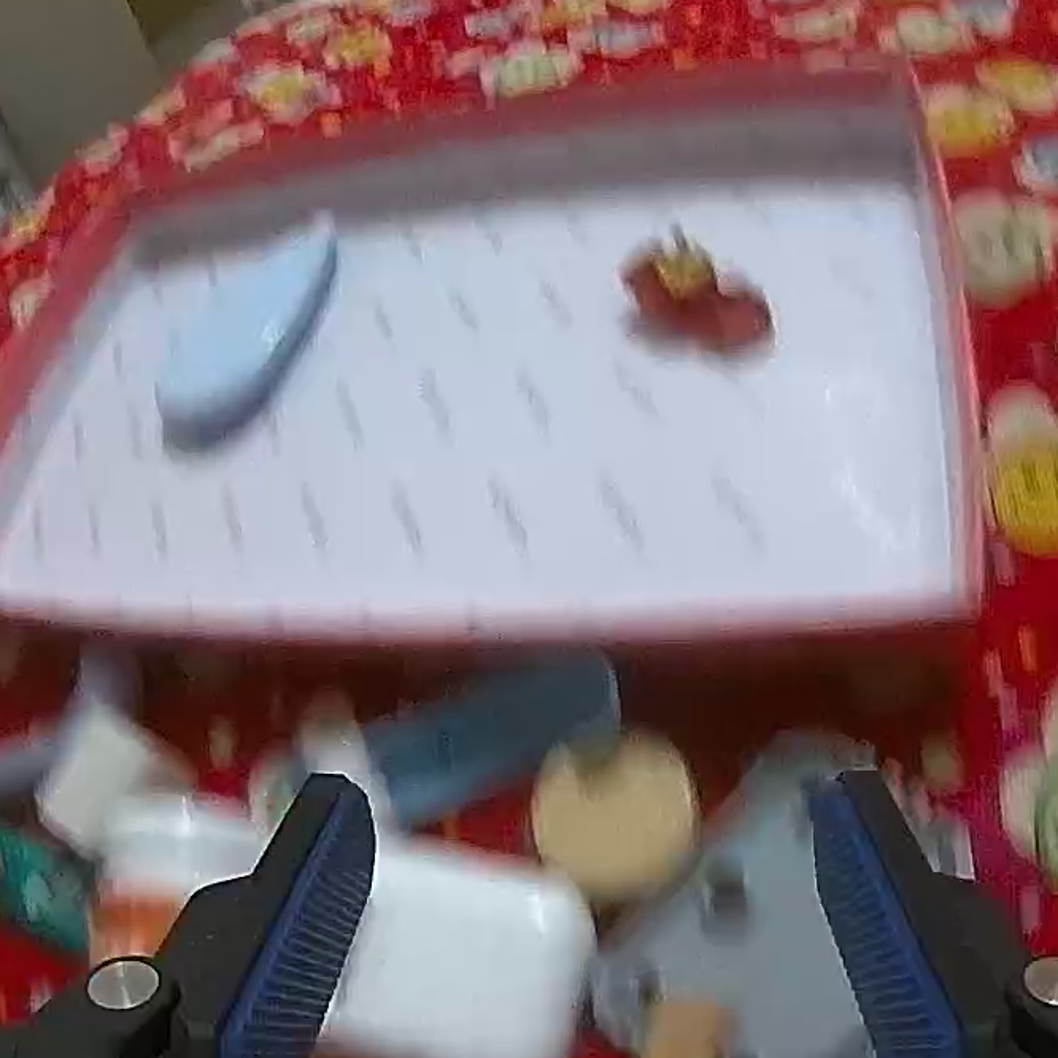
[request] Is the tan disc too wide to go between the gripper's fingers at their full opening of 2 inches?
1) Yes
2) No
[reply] 2) No
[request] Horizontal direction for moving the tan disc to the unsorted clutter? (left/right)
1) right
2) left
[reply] 2) left
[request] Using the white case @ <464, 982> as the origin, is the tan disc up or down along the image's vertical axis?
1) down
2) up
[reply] 2) up
